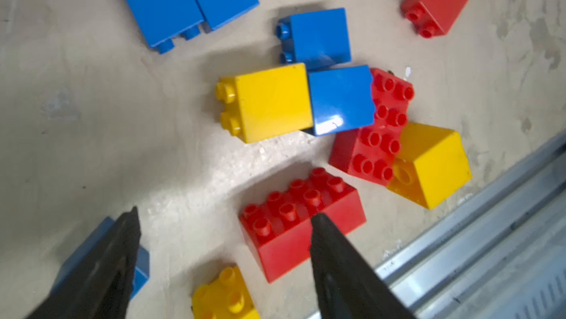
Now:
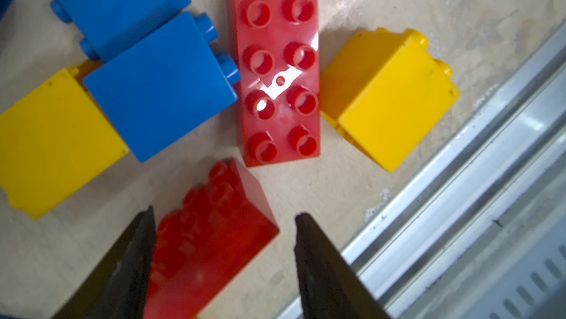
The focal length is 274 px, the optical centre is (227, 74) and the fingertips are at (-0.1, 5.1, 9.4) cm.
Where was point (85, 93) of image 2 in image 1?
[307, 82]
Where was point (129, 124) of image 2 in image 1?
[319, 110]
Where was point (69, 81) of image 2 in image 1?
[303, 71]
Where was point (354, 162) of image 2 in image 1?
[387, 209]
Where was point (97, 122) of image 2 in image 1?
[305, 101]
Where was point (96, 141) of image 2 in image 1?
[300, 111]
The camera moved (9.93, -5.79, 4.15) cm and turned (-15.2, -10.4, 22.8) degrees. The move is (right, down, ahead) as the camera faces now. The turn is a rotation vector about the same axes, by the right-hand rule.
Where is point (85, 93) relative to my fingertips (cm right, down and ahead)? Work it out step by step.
Same point in image 1: (307, 82)
Lens distortion: small
Without the rotation = (307, 82) rotated by (15.2, 10.4, -22.8) degrees = (350, -39)
Disparity in x = 350 - 85 = 265 px
Pixels from centre = 350 - 227 = 123 px
Depth = (focal length * move right - pixels from centre * move ahead) / disparity = (274 * 9.93 - 123 * 4.15) / 265 = (2720.82 - 510.45) / 265 = 2210.37 / 265 = 8.3 cm
Right of the camera = (x - centre x) * depth / focal length = (85 - 227) * 8.3 / 274 = -4.3 cm
Down from the camera = (y - centre y) * depth / focal length = (93 - 74) * 8.3 / 274 = 0.6 cm
From the fingertips = (right, down, depth) - fingertips = (-4.3, 0.6, 8.3) - (-0.1, 5.1, 9.4) = (-4.2, -4.5, -1.1) cm
Would closing now pinch that exact spot? no
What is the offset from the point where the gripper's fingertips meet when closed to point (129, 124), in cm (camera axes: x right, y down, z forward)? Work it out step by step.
Same point in image 1: (319, 110)
Lens distortion: small
Without the rotation = (319, 110) rotated by (15.2, 10.4, -22.8) degrees = (373, -15)
Disparity in x = 373 - 129 = 244 px
Pixels from centre = 373 - 227 = 146 px
Depth = (focal length * move right - pixels from centre * move ahead) / disparity = (274 * 9.93 - 146 * 4.15) / 244 = (2720.82 - 605.9) / 244 = 2114.92 / 244 = 8.7 cm
Right of the camera = (x - centre x) * depth / focal length = (129 - 227) * 8.7 / 274 = -3.1 cm
Down from the camera = (y - centre y) * depth / focal length = (124 - 74) * 8.7 / 274 = 1.6 cm
From the fingertips = (right, down, depth) - fingertips = (-3.1, 1.6, 8.7) - (-0.1, 5.1, 9.4) = (-3.0, -3.5, -0.7) cm
Would closing now pinch that exact spot? no
